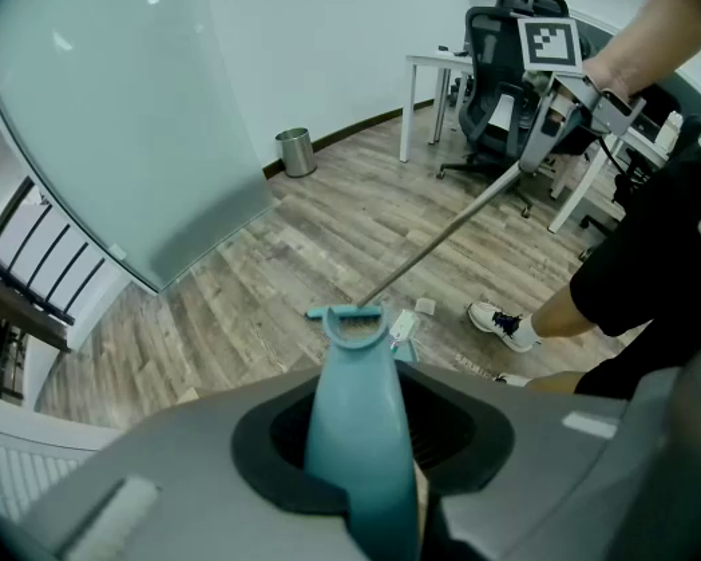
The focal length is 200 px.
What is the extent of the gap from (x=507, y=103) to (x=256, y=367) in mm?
1532

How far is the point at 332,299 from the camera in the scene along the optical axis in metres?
0.835

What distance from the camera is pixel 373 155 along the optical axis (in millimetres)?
1428

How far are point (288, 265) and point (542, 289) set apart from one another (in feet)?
4.050

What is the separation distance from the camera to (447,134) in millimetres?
1624

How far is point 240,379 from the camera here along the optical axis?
69.9 cm

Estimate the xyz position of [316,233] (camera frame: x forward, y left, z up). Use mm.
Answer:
(1036, 181, 245)

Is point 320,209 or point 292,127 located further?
point 292,127

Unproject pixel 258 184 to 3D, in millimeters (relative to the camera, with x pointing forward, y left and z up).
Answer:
(1048, 540, 548)

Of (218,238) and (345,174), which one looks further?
(345,174)

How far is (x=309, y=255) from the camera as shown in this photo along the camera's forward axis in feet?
3.167

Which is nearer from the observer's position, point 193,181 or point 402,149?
point 193,181

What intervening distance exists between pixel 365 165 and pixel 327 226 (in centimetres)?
69.0

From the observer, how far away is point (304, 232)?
3.447 feet

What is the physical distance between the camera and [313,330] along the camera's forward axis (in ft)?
2.548

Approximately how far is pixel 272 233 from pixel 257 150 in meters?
0.690

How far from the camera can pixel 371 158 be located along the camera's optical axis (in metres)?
1.406

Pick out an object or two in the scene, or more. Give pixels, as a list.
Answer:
- teal dustpan handle (352, 390)
